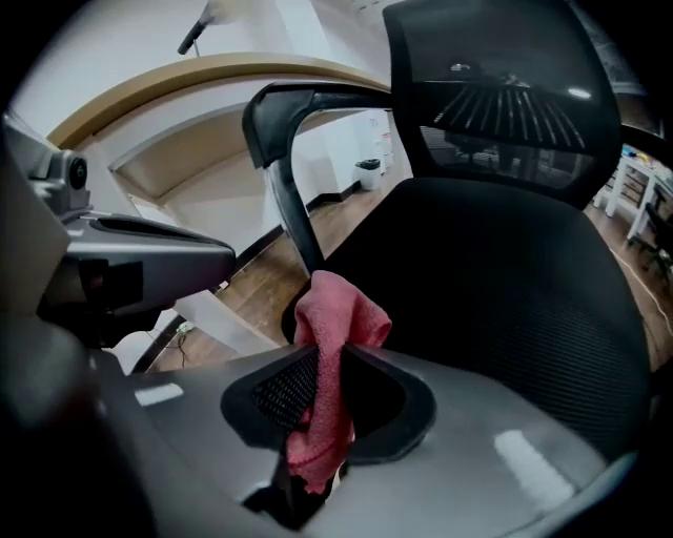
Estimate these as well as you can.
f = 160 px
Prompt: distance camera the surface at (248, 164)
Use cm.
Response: 96.8 centimetres

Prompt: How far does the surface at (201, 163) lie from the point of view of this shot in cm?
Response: 62.6 centimetres

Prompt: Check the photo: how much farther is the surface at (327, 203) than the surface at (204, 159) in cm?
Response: 99.7 centimetres

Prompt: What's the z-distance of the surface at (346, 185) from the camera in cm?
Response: 150.1 centimetres

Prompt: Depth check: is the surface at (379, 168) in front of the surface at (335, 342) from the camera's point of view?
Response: No

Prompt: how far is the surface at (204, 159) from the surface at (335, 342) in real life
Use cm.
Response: 103.1 centimetres

